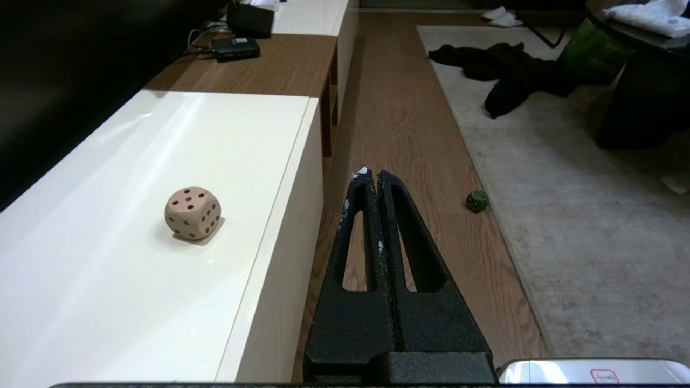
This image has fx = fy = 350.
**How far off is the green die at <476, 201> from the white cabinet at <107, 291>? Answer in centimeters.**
90.5 cm.

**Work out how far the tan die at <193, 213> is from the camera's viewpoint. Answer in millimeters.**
383 mm.

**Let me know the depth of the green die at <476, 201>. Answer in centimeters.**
100.3 cm.

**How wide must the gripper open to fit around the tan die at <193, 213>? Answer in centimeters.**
6.2 cm.

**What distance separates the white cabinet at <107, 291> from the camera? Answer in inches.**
14.5 in.

